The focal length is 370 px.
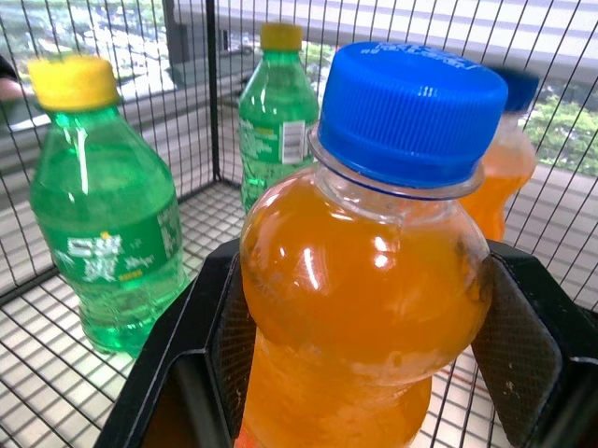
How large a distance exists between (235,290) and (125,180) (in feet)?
0.375

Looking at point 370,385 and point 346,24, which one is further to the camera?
point 346,24

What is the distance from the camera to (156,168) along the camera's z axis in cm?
18.4

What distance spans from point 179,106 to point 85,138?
0.328 meters

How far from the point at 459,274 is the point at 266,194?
43 millimetres

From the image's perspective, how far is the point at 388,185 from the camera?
6.2 cm

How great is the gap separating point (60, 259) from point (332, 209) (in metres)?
0.147

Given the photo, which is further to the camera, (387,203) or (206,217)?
(206,217)

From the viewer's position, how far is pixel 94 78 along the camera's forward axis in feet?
0.484

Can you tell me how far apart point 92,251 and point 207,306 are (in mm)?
118

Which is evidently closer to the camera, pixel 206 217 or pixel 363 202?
pixel 363 202

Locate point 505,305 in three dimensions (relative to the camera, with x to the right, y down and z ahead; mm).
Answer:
(41, 16, 71)

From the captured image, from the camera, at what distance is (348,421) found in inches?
3.66

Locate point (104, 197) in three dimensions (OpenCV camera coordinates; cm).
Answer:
(-8.1, -1.1, 15.6)

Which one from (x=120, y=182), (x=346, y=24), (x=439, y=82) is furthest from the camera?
(x=346, y=24)

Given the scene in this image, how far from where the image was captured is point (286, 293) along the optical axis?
7.0 centimetres

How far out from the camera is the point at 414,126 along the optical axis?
55 mm

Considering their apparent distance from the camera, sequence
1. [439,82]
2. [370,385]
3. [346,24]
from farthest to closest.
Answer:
[346,24] > [370,385] > [439,82]

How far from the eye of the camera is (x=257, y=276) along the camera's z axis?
73mm

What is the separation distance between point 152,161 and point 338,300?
147 mm

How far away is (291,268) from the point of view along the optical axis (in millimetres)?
69

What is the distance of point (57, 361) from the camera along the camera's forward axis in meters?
0.213

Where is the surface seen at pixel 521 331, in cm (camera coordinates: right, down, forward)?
(4.1, 2.0, 6.6)
